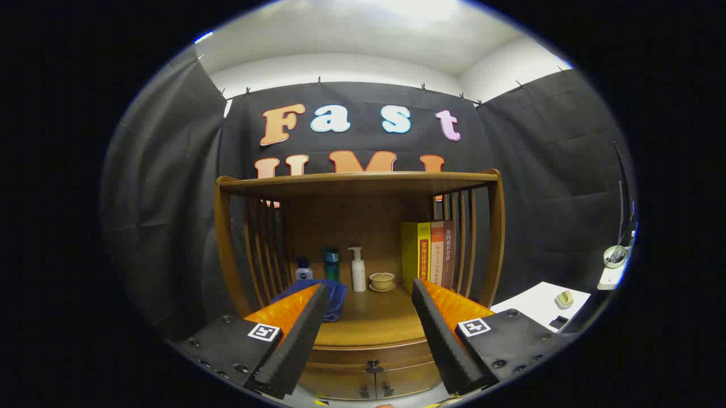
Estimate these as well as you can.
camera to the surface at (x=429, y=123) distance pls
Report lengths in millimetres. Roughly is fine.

approx. 1149 mm

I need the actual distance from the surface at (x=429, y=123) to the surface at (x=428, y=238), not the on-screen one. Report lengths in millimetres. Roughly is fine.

approx. 1072 mm

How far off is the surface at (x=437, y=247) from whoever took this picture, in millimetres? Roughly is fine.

approx. 503 mm

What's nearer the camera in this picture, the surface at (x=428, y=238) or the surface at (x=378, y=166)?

the surface at (x=428, y=238)

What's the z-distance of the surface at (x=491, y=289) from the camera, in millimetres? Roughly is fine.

approx. 310 mm

